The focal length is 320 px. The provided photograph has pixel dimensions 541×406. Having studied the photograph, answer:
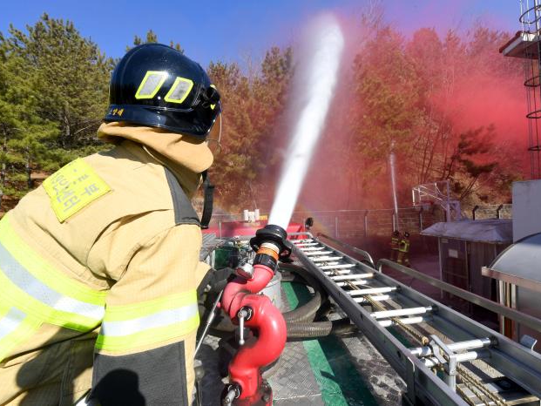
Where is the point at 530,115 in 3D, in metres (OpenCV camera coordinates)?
(9.94, -3.35, 11.88)

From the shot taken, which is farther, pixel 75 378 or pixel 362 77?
pixel 362 77

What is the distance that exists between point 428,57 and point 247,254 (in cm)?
4161

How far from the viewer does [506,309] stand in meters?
2.00

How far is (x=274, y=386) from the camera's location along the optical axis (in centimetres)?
208

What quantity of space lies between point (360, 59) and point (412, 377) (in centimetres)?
2590

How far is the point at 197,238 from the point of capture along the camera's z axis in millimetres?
912

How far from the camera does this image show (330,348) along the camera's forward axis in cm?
256

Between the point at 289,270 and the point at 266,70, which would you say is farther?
the point at 266,70

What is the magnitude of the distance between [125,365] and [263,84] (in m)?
24.2

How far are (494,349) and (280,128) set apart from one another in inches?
815

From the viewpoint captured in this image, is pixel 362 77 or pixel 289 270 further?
pixel 362 77

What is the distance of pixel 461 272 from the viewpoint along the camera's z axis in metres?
9.23

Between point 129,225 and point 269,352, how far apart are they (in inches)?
41.2

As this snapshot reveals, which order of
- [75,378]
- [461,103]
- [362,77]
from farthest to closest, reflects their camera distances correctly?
[461,103] → [362,77] → [75,378]

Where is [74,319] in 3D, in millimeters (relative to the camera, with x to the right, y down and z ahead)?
(-581, 345, 952)

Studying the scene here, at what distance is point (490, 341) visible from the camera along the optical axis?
1674 mm

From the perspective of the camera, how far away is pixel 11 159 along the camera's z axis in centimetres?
1589

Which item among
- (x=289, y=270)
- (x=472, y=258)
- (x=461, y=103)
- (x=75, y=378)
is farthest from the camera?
(x=461, y=103)

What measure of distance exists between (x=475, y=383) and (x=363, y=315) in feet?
2.25

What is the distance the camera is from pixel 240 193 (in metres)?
24.5

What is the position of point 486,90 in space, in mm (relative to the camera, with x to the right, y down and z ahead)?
(23774, -12409, 34247)

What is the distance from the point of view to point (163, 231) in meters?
0.83
